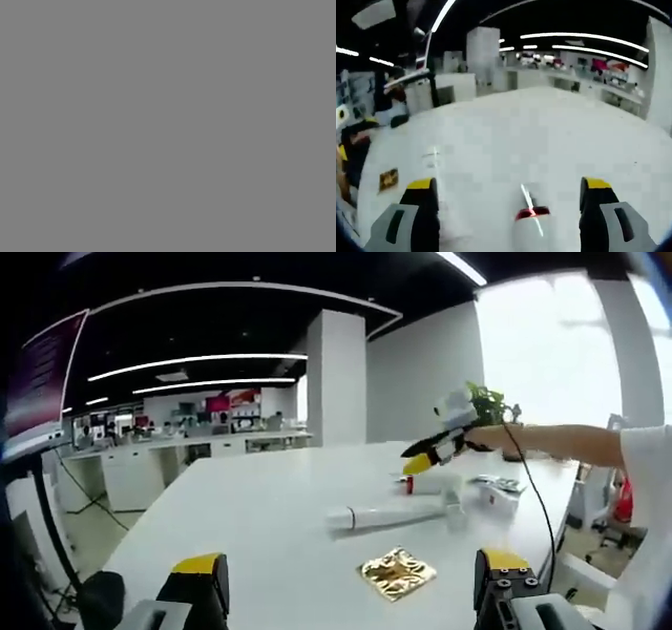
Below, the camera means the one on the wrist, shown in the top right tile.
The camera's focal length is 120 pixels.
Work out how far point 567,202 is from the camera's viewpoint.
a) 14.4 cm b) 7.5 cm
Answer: a
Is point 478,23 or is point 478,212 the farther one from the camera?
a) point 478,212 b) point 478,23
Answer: b
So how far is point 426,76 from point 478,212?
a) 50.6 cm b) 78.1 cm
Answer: b
